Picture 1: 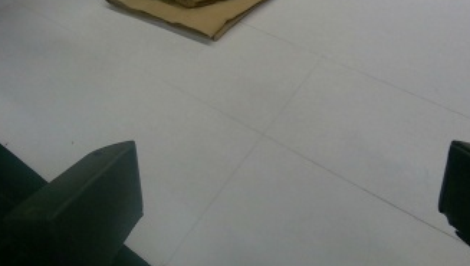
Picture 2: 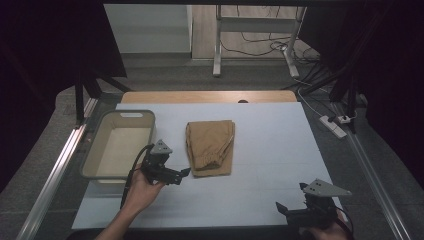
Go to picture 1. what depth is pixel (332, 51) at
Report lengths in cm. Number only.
26.0
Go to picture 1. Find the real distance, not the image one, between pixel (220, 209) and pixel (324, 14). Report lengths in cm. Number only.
20.3
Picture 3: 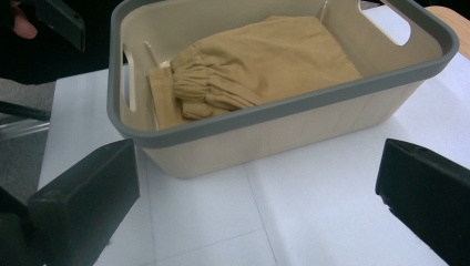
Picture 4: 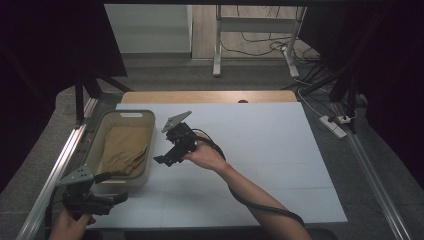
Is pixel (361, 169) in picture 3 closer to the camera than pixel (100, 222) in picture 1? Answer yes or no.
No
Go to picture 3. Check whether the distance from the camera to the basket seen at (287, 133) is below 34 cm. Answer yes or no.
Yes
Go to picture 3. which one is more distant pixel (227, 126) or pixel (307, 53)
pixel (307, 53)
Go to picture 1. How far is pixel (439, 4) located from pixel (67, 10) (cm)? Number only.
36.1
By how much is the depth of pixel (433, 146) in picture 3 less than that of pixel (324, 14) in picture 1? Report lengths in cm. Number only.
5.8
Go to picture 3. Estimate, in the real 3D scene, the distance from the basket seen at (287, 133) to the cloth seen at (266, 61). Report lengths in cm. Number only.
10.6
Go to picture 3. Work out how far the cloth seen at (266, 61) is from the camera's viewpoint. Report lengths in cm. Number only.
26.7
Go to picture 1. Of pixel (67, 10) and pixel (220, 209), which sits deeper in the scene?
pixel (67, 10)
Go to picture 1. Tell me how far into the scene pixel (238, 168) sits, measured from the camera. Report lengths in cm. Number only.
21.0
